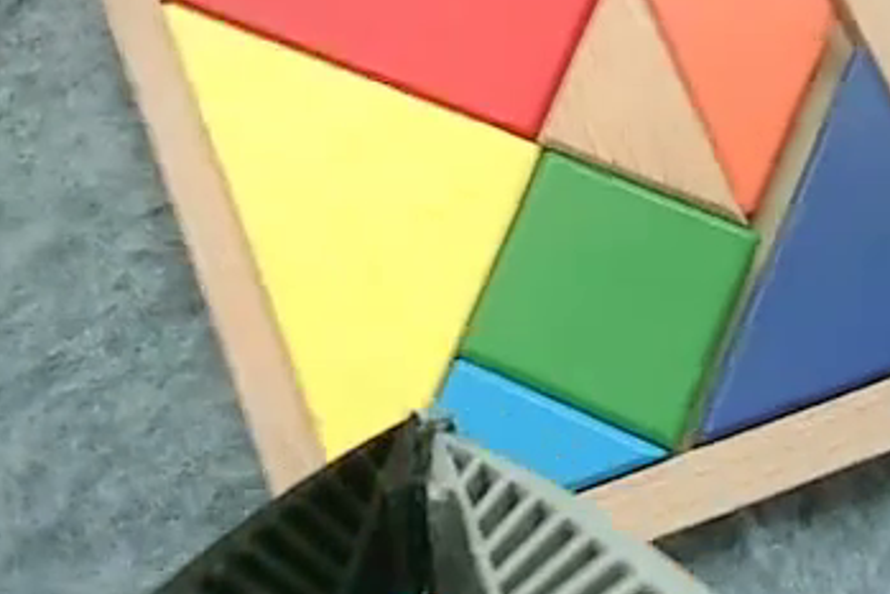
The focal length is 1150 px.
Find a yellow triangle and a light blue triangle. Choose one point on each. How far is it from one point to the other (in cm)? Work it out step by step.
Yellow triangle: at (342, 210), depth ≈ 18.0 cm
Light blue triangle: at (541, 429), depth ≈ 17.0 cm
Gap in the image plane ≈ 4.5 cm
Depth gap = 18.0 − 17.0 = 1.0 cm
Distance = √(gap in the image plane² + depth gap²) = √(4.5² + 1.0²) = 4.6 cm
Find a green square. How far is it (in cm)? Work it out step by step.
Pixel: (615, 294)
Edges: (499, 250), (717, 343)
Apparent size = √((717 − 499)² + (343 − 250)²) = 237 px
Physical size ≈ 3.5 cm
Depth = focal length × physical size / apparent size = 1150 × 3.5 / 237 = 17.0 cm
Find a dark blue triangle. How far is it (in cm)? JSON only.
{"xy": [853, 274], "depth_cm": 17.0}
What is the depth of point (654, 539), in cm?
16.6
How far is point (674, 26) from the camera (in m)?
0.180
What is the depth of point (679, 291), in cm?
17.1
